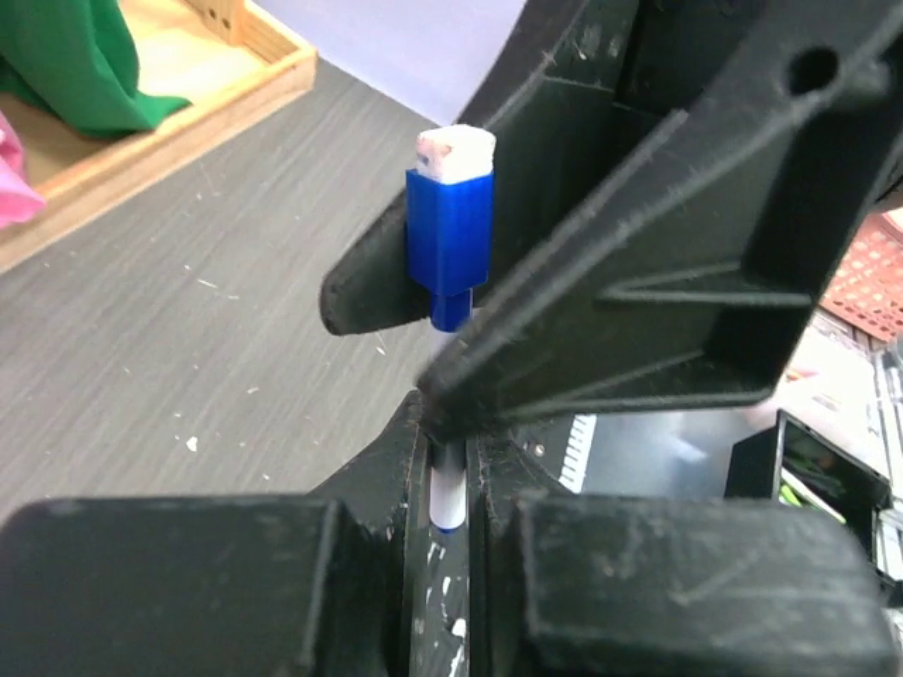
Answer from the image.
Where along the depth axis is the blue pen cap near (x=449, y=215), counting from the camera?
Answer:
9.9 cm.
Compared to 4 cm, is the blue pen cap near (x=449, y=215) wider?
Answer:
Nope.
